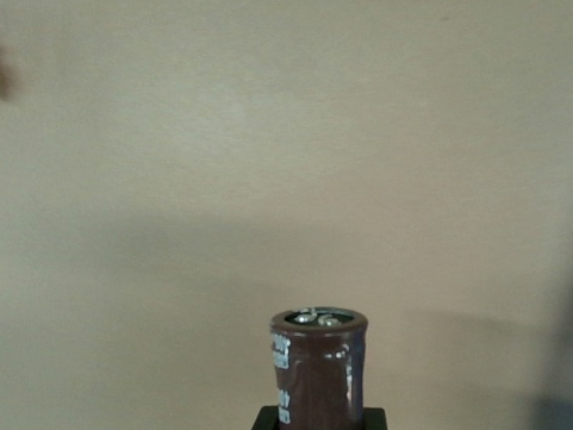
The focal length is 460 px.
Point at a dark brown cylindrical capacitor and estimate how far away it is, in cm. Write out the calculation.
Pixel: (318, 416)
Endpoints: (278, 417), (363, 417)
Span in the image = 363 - 278 = 85 px
Physical span: about 2.5 cm
Distance from the camera = focal length * physical span / span in the image = 460 * 2.5 / 85 = 13.5 cm
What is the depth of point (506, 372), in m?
0.235
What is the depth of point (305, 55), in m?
0.234
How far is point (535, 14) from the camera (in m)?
0.209
